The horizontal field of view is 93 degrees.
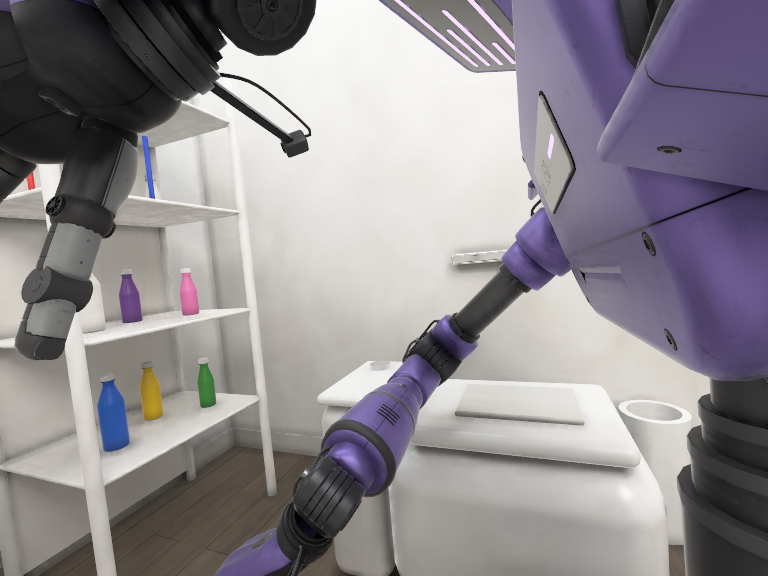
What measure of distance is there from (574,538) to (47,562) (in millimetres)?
1558

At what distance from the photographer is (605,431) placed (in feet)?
2.63

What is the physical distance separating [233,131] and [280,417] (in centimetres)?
130.0

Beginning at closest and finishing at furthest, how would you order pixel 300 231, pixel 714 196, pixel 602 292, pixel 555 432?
pixel 714 196
pixel 602 292
pixel 555 432
pixel 300 231

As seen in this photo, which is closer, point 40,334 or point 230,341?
point 40,334

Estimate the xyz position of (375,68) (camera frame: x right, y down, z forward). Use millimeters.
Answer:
(-34, -881, 1468)

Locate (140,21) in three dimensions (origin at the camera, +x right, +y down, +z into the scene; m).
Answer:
(-0.159, -0.174, 0.238)

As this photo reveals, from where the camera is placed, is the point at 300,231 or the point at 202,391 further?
the point at 300,231

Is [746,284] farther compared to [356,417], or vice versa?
[356,417]

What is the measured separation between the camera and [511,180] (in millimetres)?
1324

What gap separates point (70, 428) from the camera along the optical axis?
3.969 feet

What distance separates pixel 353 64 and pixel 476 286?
1034 mm

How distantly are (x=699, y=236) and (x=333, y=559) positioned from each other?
1.30 metres

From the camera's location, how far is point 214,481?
1.58m

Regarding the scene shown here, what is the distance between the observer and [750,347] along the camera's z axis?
0.18m

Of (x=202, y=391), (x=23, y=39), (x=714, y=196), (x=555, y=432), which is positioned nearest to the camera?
(x=714, y=196)

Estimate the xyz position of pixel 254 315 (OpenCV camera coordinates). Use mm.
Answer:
(-496, 105, 1403)

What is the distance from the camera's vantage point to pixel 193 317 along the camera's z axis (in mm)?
1235

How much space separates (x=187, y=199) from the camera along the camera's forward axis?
69.10 inches

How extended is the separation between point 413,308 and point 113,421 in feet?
3.45

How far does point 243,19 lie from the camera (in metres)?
0.26

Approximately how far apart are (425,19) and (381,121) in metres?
1.03

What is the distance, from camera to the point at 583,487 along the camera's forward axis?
75.3cm
